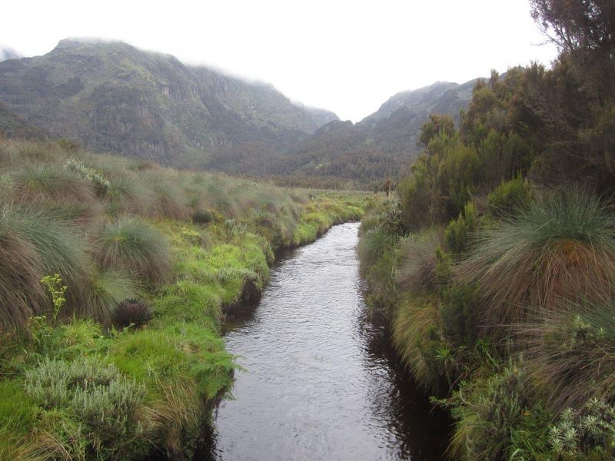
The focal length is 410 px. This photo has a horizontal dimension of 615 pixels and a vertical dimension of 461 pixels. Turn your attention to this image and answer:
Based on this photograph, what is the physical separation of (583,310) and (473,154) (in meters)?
6.67

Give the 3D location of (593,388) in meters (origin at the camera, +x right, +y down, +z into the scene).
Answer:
(2.68, 1.48, 3.88)

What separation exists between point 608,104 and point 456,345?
14.5 ft

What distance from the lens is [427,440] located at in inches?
245

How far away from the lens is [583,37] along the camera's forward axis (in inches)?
286

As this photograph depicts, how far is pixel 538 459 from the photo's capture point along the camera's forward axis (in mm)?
3756

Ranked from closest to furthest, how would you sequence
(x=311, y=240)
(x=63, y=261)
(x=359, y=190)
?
1. (x=63, y=261)
2. (x=311, y=240)
3. (x=359, y=190)

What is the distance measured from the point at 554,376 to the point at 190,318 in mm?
6852

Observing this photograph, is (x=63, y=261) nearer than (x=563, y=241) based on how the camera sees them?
No

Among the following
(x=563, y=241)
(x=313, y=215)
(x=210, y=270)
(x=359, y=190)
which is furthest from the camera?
(x=359, y=190)

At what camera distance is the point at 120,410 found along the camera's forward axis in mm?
4832

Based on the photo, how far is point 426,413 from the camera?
6871 mm

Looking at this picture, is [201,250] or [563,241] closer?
[563,241]

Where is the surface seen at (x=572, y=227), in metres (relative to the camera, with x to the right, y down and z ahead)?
(3.75, -0.05, 5.86)

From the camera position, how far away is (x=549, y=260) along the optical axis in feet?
18.4

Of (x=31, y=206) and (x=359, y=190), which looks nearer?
(x=31, y=206)

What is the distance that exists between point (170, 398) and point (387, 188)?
1701 inches

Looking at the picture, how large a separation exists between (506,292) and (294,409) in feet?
13.0

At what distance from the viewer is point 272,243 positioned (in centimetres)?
2139

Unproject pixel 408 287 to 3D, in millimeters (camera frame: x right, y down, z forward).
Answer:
(2263, 1282, 9266)

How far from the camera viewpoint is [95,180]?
12.8 metres

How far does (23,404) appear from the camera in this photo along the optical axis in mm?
4391

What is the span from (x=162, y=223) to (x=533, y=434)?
1274 centimetres
